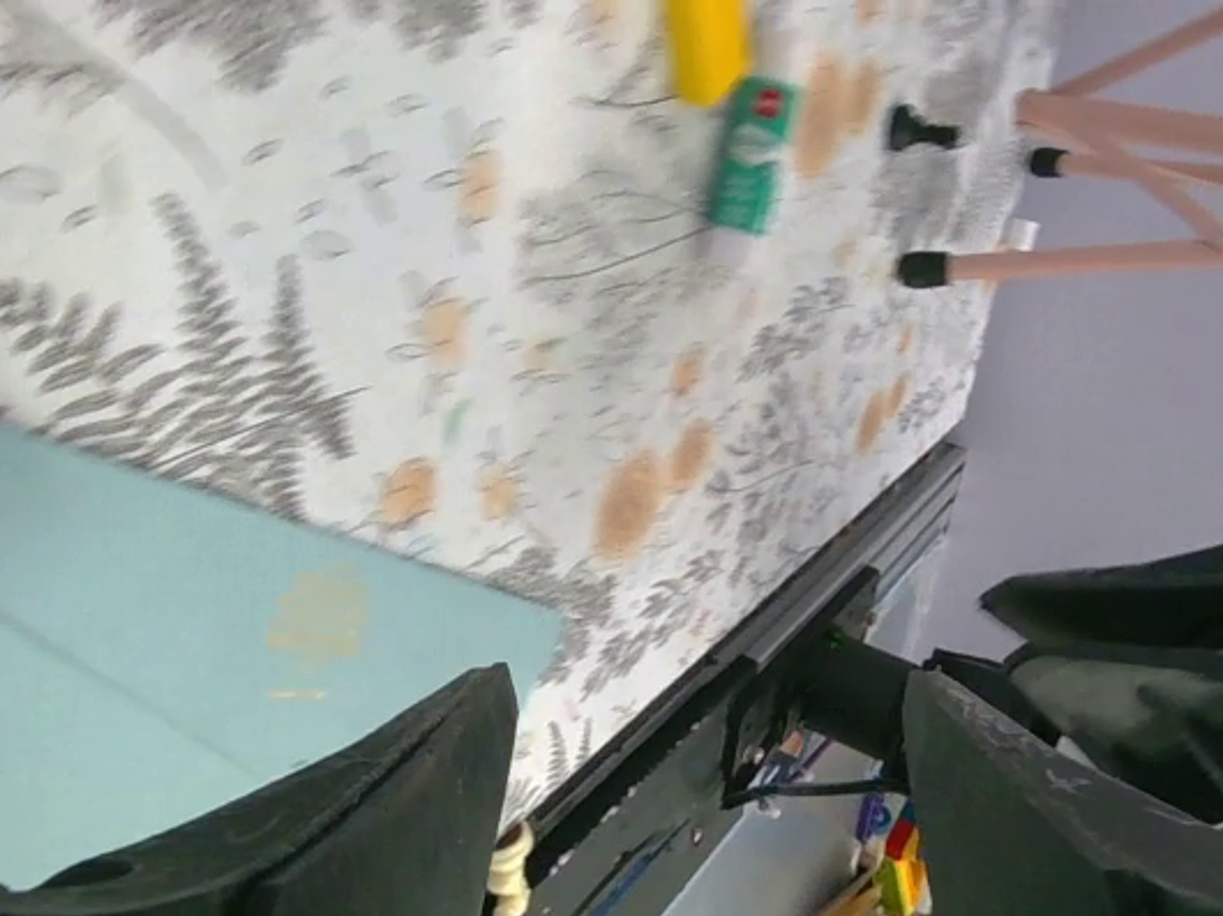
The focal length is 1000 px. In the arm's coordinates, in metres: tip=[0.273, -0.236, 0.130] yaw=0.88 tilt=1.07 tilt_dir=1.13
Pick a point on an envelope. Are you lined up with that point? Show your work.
Envelope: pixel (54, 647)
Where the gripper would land if lowered vertically: (185, 479)
Error right in the image ≈ -0.034 m
Error up in the image ≈ -0.018 m
Image right, in the arm's axes = (cos(yaw), sin(yaw)) = (cos(0.88), sin(0.88)) = (0.637, 0.771)
Image up, in the arm's axes = (-sin(yaw), cos(yaw)) = (-0.771, 0.637)
Move = error right · image right + error up · image up = -0.034 · (0.637, 0.771) + (-0.018) · (-0.771, 0.637) = (-0.008, -0.038) m
New position = tip + move = (0.273, -0.236) + (-0.008, -0.038) = (0.265, -0.274) m
Distance to move = √((-0.008)² + (-0.038)²) = 0.039 m
Lined up (within 0.02 m)? 0.039 ≥ 0.02, so no
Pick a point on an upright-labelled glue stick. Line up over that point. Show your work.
Upright-labelled glue stick: pixel (762, 109)
Where the gripper would land if lowered vertically: (185, 479)
Error right in the image ≈ 0.214 m
Error up in the image ≈ 0.027 m
Image right, in the arm's axes = (cos(yaw), sin(yaw)) = (cos(0.88), sin(0.88)) = (0.637, 0.771)
Image up, in the arm's axes = (-sin(yaw), cos(yaw)) = (-0.771, 0.637)
Move = error right · image right + error up · image up = 0.214 · (0.637, 0.771) + 0.027 · (-0.771, 0.637) = (0.116, 0.182) m
New position = tip + move = (0.273, -0.236) + (0.116, 0.182) = (0.389, -0.054) m
Distance to move = √(0.116² + 0.182²) = 0.216 m
Lined up to begin with (within 0.02 m)? 0.216 ≥ 0.02, so no
